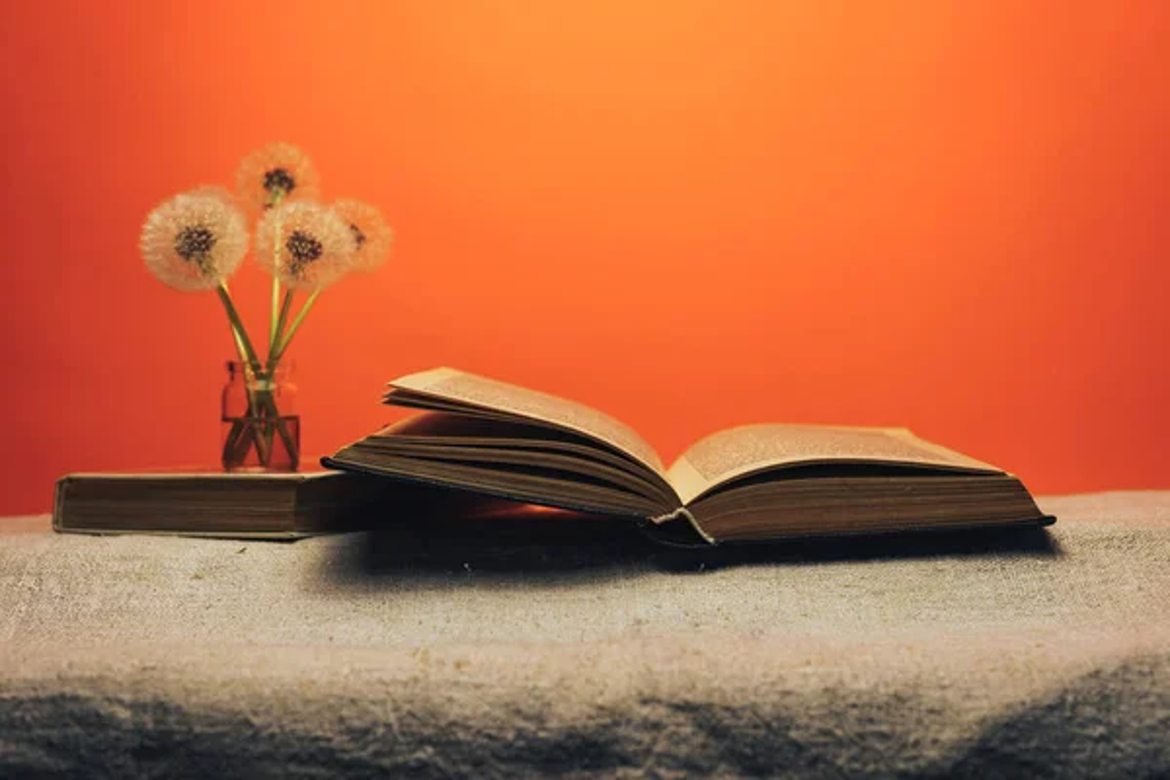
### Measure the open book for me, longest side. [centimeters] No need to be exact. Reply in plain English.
Looks like 26 centimeters.

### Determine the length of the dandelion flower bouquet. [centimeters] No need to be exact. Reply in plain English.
Best guess, 13 centimeters.

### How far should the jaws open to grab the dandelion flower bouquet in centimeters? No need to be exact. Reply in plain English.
I'd put it at 9 centimeters.

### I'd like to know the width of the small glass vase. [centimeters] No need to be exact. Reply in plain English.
About 3 centimeters.

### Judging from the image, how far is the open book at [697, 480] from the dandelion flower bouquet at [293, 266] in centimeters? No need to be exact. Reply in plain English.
Roughly 19 centimeters.

